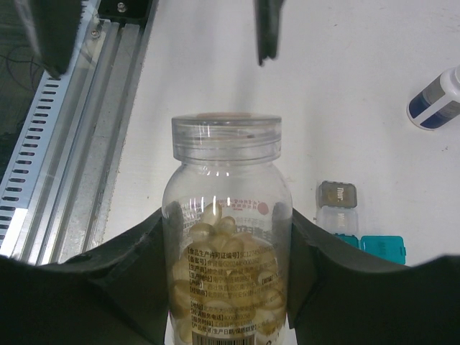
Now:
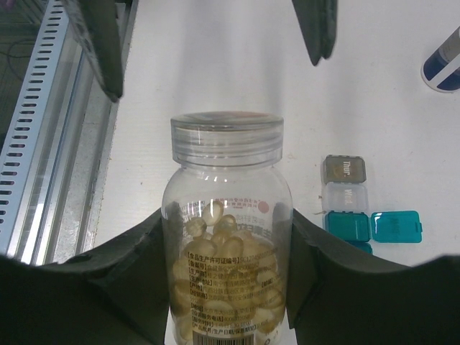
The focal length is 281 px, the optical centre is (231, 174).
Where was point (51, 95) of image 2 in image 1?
[63, 107]
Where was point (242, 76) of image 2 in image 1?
[247, 102]
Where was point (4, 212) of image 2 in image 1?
[10, 218]
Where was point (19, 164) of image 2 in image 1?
[27, 171]
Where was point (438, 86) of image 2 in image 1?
[421, 124]
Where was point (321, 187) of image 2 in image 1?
[316, 211]
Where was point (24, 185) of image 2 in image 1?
[31, 192]
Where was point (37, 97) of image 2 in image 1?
[49, 108]
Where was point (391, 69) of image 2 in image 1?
[381, 105]
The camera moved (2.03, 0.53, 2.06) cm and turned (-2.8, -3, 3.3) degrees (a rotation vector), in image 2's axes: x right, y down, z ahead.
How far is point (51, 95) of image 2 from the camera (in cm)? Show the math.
Same point in image 1: (63, 107)
Lens distortion: small
Without the rotation = (63, 107) rotated by (2.8, 3, -3.3) degrees = (77, 104)
Parallax in x = 77 - 51 = 26 px
Pixels from centre = 77 - 231 = -154 px
Depth = (focal length · move right - pixels from centre · move ahead) / parallax = (281 · 2.03 - (-154) · 2.06) / 26 = (570.43 - (-317.24)) / 26 = 887.67 / 26 = 34.1 cm
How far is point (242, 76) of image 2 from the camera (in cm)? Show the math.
Same point in image 1: (247, 102)
Lens distortion: small
Without the rotation = (247, 102) rotated by (2.8, 3, -3.3) degrees = (257, 86)
Parallax in x = 257 - 242 = 15 px
Pixels from centre = 257 - 231 = 26 px
Depth = (focal length · move right - pixels from centre · move ahead) / parallax = (281 · 2.03 - 26 · 2.06) / 15 = (570.43 - 53.56) / 15 = 516.87 / 15 = 34.5 cm
